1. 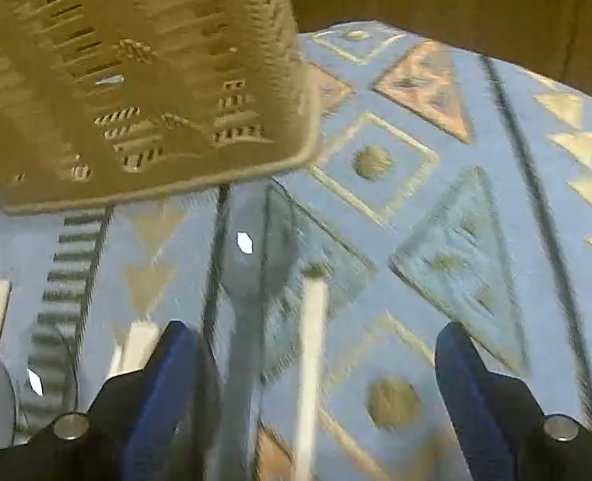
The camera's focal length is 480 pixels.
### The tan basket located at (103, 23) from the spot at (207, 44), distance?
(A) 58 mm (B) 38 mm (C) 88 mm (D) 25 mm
B

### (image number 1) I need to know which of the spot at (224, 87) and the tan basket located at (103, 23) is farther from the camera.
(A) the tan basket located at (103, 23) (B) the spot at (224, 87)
B

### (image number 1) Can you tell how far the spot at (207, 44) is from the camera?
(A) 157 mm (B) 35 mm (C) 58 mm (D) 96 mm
A

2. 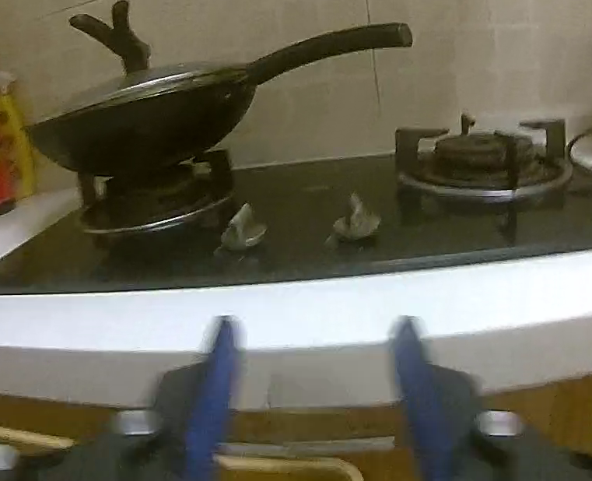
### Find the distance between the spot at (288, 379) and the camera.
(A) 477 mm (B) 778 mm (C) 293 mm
C

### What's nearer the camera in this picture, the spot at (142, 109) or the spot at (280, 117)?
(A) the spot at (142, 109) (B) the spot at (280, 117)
A

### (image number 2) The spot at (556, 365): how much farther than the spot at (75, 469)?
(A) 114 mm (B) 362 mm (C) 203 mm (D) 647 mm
C

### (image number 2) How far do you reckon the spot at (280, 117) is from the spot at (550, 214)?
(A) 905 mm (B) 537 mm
B

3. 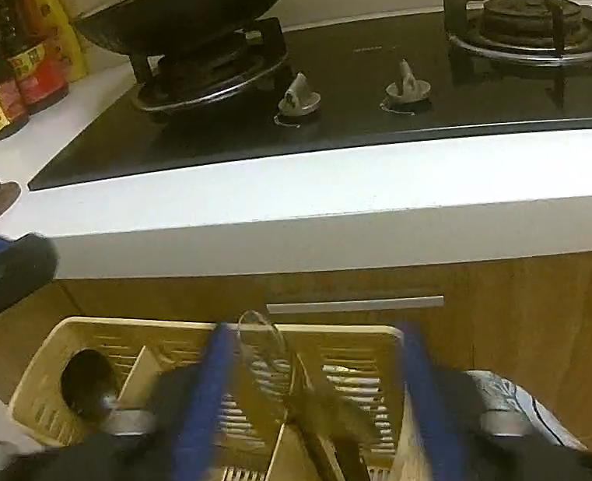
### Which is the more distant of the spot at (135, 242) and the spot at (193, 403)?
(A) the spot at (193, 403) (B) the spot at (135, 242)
B

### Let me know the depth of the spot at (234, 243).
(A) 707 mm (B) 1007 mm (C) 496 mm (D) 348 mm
D

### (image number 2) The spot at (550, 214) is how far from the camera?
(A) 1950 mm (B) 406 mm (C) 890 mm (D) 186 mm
B

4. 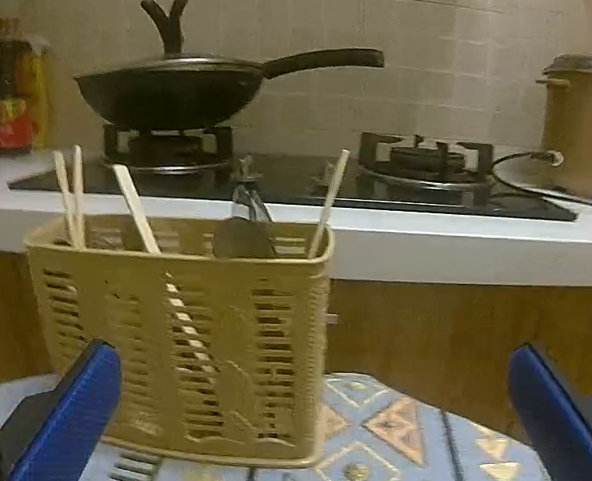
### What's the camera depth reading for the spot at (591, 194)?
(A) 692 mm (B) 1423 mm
A

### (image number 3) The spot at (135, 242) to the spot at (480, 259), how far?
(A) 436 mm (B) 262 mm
B

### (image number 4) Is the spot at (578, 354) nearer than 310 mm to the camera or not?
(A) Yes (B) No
B

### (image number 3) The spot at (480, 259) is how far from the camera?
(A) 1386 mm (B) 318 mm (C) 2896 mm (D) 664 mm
B

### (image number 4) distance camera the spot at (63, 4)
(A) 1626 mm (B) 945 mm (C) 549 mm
B

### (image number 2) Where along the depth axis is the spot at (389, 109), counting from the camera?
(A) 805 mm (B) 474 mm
A

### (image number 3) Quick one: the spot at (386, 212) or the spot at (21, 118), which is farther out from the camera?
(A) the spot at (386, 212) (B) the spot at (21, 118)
B

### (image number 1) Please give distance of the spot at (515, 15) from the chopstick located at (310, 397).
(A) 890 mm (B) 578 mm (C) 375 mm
C

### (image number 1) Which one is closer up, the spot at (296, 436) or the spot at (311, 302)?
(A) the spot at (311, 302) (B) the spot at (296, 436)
B

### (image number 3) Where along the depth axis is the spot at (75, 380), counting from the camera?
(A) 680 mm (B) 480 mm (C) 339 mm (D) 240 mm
D

